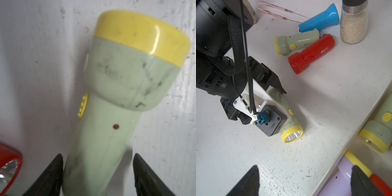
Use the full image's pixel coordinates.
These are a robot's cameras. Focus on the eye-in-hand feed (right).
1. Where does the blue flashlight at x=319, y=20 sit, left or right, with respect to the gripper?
Right.
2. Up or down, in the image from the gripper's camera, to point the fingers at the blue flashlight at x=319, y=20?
Up.
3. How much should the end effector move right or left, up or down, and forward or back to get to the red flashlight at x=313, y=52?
0.018 m to the right, 0.041 m up, 0.262 m forward.
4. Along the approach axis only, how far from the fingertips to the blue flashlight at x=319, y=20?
Roughly 0.329 m.
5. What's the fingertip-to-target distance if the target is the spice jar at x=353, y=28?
Roughly 0.296 m.
